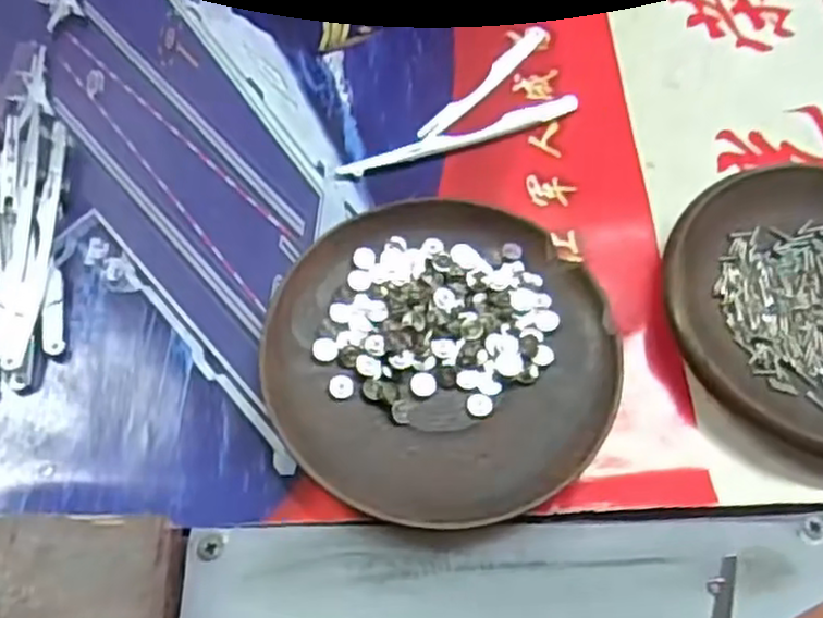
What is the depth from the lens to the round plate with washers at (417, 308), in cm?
27.5
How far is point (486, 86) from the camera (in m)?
0.340
